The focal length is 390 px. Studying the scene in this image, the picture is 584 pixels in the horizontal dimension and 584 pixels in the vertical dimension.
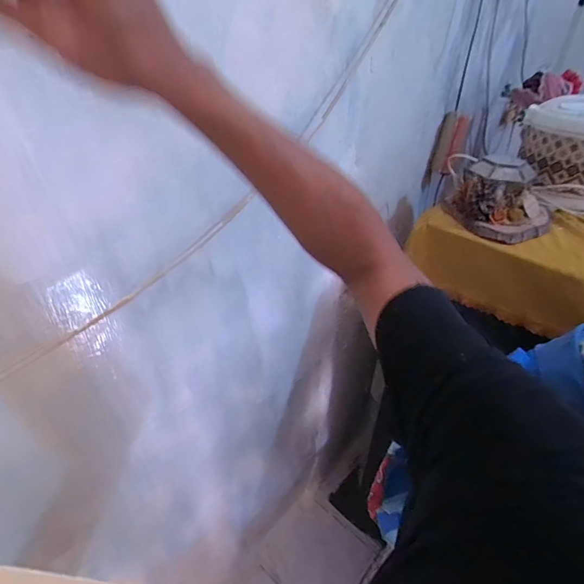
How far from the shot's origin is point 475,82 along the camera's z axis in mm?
946

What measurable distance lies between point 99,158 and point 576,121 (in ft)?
2.373

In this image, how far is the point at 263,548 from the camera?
1266mm

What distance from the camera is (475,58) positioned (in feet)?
2.983

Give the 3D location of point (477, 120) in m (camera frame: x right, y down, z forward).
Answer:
(0.507, -0.467, 1.067)

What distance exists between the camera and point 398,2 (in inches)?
24.98

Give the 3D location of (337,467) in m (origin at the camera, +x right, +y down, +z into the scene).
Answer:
(0.159, 0.610, 1.359)

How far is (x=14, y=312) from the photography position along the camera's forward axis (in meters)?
0.401

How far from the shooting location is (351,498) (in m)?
1.374

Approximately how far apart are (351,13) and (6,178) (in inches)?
20.22

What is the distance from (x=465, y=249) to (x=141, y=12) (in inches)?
23.34

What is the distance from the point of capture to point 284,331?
82.2 centimetres

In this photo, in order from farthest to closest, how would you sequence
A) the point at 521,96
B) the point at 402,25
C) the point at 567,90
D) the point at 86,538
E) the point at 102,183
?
the point at 521,96 → the point at 567,90 → the point at 402,25 → the point at 86,538 → the point at 102,183

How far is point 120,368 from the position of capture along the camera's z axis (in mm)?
546

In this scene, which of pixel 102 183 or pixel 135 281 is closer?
pixel 102 183

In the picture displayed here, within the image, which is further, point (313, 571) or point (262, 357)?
point (313, 571)

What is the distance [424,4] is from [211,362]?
753 millimetres

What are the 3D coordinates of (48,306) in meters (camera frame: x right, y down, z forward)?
(-0.263, 0.016, 0.422)

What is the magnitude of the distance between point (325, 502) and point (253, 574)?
31.8 centimetres

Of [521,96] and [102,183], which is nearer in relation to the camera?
[102,183]

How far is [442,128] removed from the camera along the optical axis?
948 mm

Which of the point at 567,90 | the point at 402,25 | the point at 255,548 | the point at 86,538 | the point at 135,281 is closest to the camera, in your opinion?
the point at 135,281

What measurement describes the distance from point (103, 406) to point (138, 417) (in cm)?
7.4
